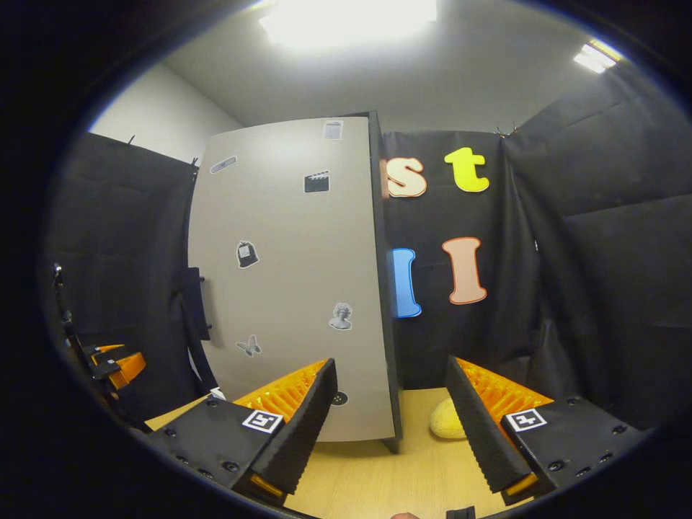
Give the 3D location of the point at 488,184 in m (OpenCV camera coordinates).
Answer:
(0.634, -0.406, 0.857)

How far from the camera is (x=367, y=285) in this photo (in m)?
0.41

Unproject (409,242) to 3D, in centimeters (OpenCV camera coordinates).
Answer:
(25.5, -7.9, 90.9)

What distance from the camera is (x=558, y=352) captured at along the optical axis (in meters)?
0.51

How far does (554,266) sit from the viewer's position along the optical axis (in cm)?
58.1

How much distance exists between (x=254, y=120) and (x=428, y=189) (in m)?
2.19

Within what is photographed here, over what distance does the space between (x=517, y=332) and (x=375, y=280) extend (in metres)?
0.76

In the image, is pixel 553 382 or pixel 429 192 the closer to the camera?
pixel 553 382

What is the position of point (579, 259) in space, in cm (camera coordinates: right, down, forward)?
(73.1, -0.8, 44.9)

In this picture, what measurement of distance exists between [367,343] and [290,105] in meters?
2.37

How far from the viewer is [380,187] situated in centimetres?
39.7

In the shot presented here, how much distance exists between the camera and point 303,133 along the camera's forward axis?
1.456 ft

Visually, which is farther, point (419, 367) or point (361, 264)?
point (419, 367)

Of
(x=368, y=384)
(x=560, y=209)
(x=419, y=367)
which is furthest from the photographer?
(x=419, y=367)

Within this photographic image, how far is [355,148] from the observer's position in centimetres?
42.4

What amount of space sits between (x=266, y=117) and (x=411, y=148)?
6.004 ft

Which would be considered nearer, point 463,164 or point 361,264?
point 361,264

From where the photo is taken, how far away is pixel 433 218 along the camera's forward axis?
0.90 m

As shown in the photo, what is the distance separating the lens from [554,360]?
0.51 metres

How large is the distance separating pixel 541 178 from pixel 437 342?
875mm

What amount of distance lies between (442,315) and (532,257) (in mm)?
470

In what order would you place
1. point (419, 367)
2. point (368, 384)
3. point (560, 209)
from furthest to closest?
point (419, 367), point (560, 209), point (368, 384)

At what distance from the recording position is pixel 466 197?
878 mm
